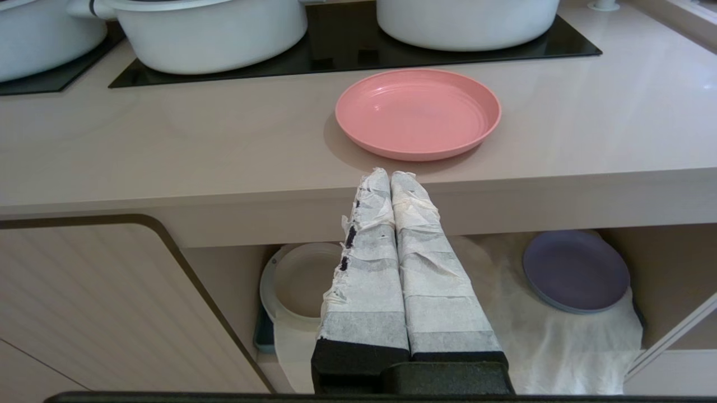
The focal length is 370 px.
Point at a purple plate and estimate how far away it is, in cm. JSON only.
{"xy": [575, 271], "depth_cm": 75.9}
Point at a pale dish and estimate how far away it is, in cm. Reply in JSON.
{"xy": [299, 280], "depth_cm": 80.6}
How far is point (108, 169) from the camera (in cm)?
44.9
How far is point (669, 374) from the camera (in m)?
0.79
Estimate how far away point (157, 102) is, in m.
0.56
